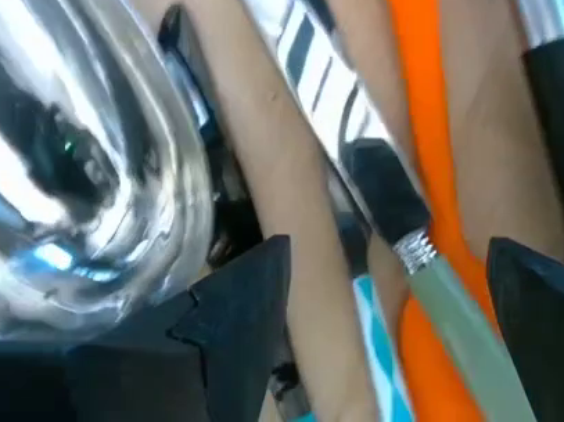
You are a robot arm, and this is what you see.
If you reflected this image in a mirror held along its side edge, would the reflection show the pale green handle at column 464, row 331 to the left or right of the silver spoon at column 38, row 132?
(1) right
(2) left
(2)

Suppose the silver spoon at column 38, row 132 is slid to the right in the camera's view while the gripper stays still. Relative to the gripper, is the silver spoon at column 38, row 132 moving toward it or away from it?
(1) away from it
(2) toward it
(2)

